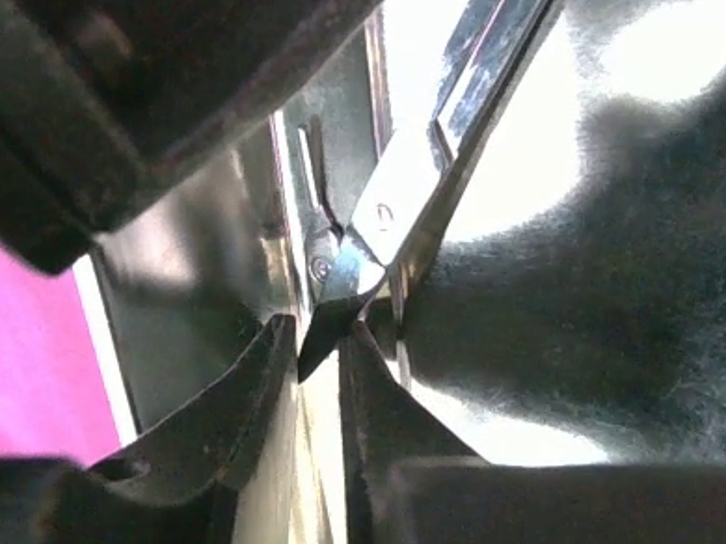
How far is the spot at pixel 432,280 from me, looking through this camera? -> 13.0 centimeters, roughly.
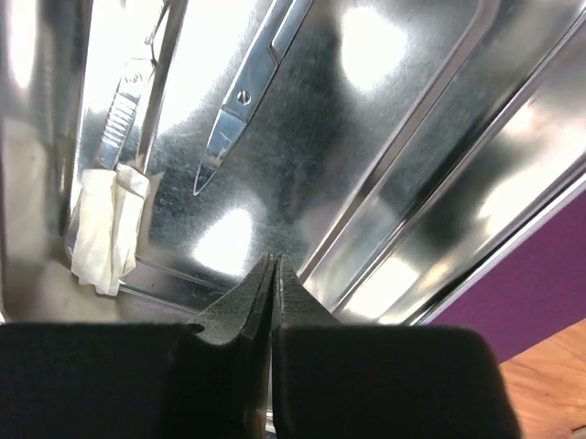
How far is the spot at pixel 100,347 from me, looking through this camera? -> 3.2 centimeters, roughly.
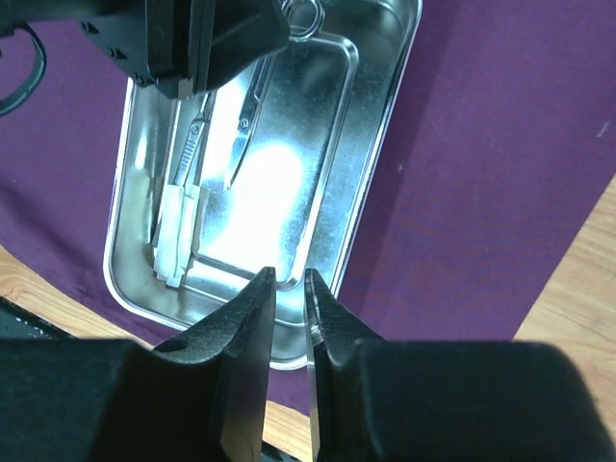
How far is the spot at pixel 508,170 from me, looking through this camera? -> 22.3 centimeters, roughly.
